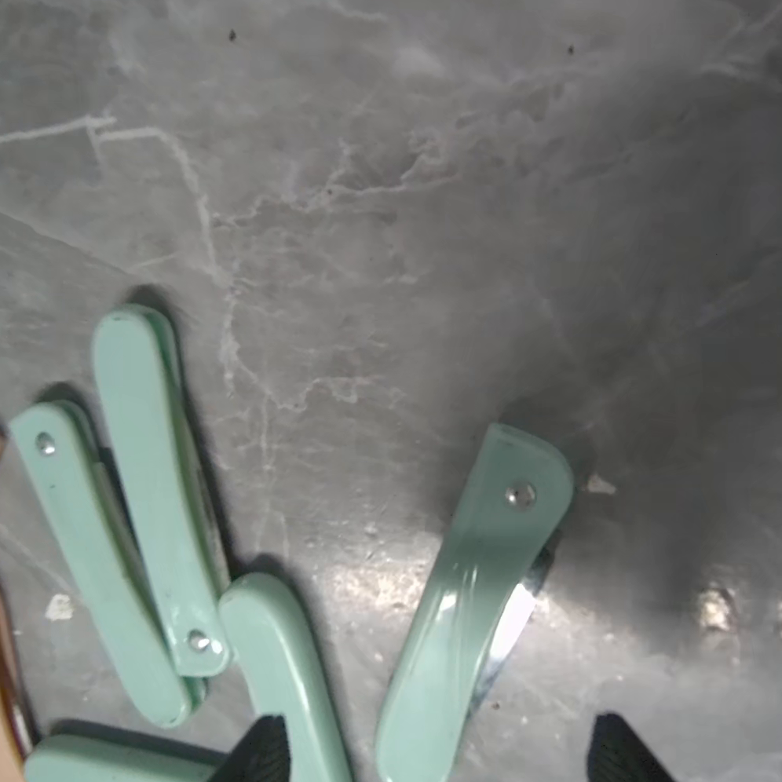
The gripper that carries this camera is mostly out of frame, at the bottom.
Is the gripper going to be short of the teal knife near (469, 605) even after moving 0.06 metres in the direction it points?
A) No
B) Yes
A) No

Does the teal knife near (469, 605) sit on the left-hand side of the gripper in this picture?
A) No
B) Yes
A) No

